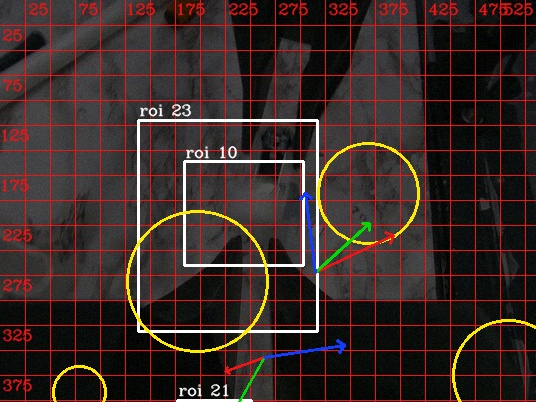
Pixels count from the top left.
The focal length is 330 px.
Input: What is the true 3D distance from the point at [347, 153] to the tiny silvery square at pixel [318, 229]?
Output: Roughly 0.108 metres in a straight line.
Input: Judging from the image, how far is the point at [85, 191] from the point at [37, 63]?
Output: Close to 0.161 metres.
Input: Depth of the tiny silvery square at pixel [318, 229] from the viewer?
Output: Close to 0.356 metres.
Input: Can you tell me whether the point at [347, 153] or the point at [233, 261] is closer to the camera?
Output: The point at [233, 261], by the look of it.
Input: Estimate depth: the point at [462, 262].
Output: About 0.369 metres from the camera.
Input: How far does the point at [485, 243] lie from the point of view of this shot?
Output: 0.382 metres, roughly.
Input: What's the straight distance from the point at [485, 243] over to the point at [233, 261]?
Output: It's about 0.380 metres.
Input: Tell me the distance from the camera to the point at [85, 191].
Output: Estimated at 0.333 metres.
